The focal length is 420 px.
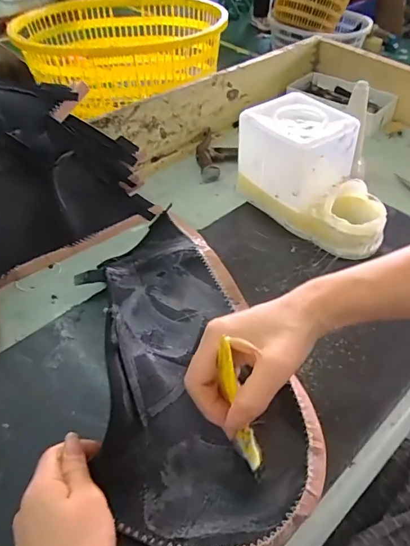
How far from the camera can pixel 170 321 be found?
0.438 metres

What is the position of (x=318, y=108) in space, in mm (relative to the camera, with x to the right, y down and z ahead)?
(141, -205, 514)

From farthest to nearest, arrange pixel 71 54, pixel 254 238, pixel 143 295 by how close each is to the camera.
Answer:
pixel 71 54 → pixel 254 238 → pixel 143 295

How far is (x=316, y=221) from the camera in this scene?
49.3 cm

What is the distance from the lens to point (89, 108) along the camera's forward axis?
1.189 meters

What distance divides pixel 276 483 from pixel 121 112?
52.4 centimetres

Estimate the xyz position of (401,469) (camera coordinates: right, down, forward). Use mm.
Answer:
(206, 205, 436)

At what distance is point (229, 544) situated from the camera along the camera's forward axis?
11.62 inches

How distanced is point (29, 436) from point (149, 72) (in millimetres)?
1177

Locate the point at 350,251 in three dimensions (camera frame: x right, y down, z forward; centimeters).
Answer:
(17.3, -2.6, 49.2)

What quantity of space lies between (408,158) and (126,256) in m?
0.503

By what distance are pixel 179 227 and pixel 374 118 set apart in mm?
427

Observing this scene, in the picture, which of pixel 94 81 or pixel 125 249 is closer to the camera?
pixel 125 249

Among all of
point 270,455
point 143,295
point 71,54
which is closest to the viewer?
point 270,455

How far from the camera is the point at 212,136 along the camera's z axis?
0.776 m

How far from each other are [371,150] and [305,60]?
270 millimetres

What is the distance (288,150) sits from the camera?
46.7 cm

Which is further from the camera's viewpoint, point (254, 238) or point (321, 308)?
point (254, 238)

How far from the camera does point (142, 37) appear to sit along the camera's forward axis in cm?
146.6

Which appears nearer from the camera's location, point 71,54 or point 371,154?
point 371,154

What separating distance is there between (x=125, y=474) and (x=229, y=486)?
0.268ft

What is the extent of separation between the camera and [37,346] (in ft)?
1.398

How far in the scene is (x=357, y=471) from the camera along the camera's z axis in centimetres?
37.1
